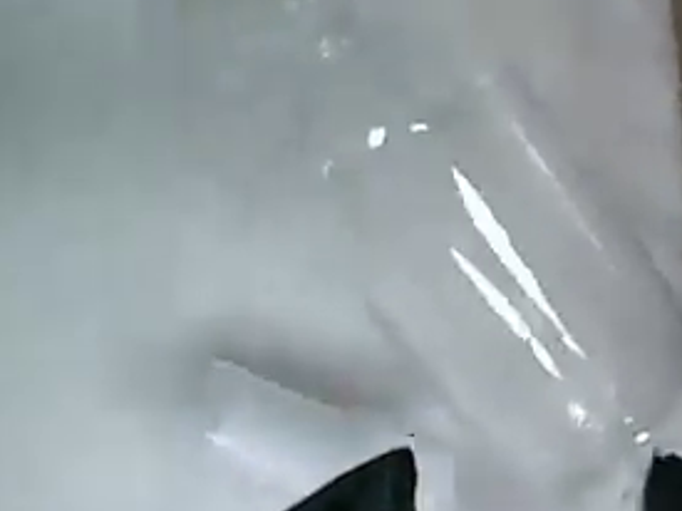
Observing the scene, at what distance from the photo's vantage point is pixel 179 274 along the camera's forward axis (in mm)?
199

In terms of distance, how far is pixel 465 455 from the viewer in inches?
8.39

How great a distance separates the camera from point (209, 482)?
0.652 feet

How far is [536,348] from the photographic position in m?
0.22

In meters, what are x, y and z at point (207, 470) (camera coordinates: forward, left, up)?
(0.199, 0.023, -0.038)

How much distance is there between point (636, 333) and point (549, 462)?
3.3 centimetres

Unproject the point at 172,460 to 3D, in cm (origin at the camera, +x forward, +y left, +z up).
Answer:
(19.7, 2.9, -3.5)

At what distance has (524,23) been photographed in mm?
220

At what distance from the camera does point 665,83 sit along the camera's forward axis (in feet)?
0.75

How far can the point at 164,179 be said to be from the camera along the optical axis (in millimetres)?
199

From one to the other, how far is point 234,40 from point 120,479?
0.254 ft

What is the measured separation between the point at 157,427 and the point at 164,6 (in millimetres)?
71

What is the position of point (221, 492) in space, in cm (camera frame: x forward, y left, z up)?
(19.9, 2.1, -4.2)

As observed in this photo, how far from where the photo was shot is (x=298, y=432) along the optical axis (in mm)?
203

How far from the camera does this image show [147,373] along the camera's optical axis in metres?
0.20

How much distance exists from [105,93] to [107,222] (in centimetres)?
2.1

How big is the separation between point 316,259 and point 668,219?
76mm

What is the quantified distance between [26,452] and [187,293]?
0.04 meters
